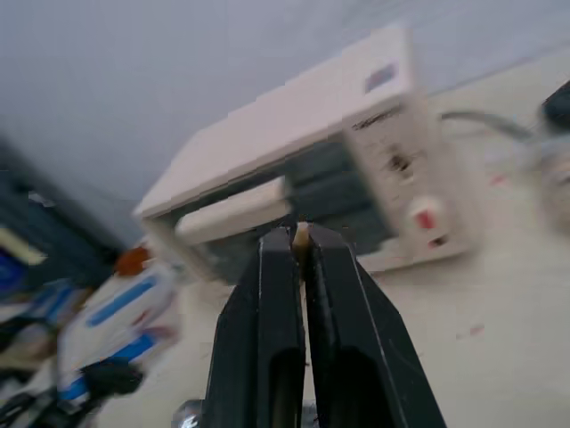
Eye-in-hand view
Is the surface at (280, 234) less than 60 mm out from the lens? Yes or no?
No
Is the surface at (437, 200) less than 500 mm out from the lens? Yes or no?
Yes
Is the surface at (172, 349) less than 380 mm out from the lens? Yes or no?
No
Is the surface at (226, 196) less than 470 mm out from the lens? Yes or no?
Yes
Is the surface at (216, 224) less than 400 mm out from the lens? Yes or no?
Yes
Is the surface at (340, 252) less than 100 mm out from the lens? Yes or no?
Yes
